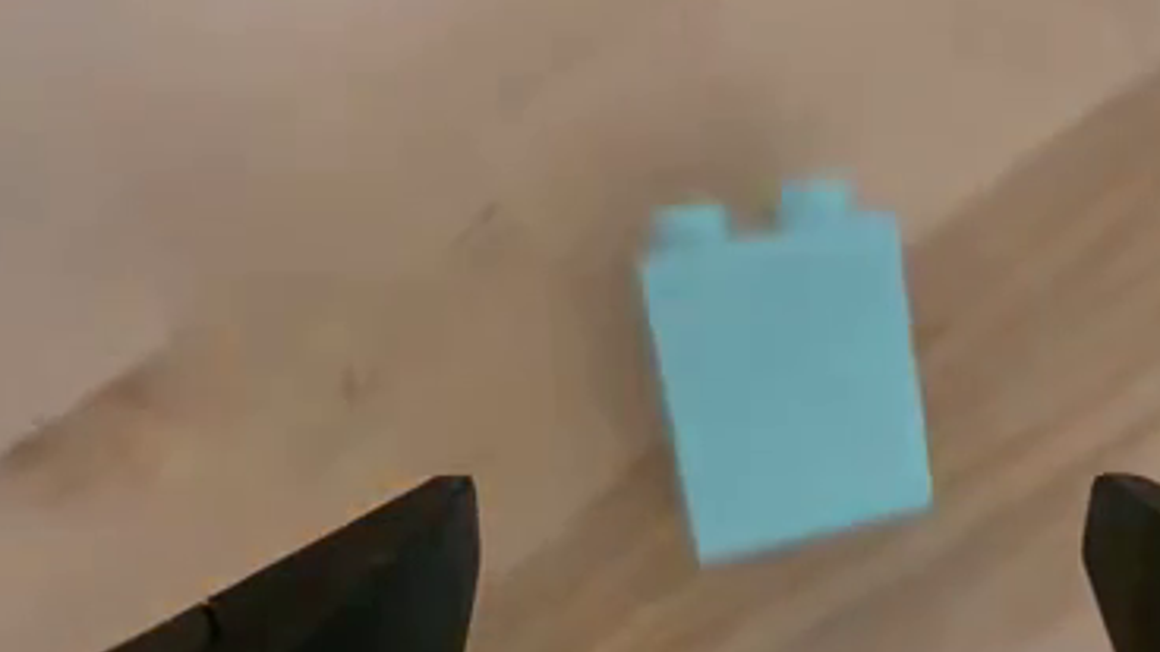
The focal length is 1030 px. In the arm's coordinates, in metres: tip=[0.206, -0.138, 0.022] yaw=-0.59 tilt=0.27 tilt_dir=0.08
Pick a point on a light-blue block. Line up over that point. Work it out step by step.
Light-blue block: at (783, 385)
Where the gripper would land: (758, 475)
Gap right in the image ≈ 0.003 m
Gap up in the image ≈ 0.012 m
Image right, in the arm's axes = (cos(yaw), sin(yaw)) = (cos(-0.59), sin(-0.59)) = (0.831, -0.556)
Image up, in the arm's axes = (-sin(yaw), cos(yaw)) = (0.556, 0.831)
Move = gap right × image right + gap up × image up = 0.003 × (0.831, -0.556) + 0.012 × (0.556, 0.831) = (0.009, 0.008) m
New position = tip + move = (0.206, -0.138) + (0.009, 0.008) = (0.215, -0.130) m
Distance to move = √(0.009² + 0.008²) = 0.012 m
Already lined up (within 0.02 m)? 0.012 < 0.02, so yes
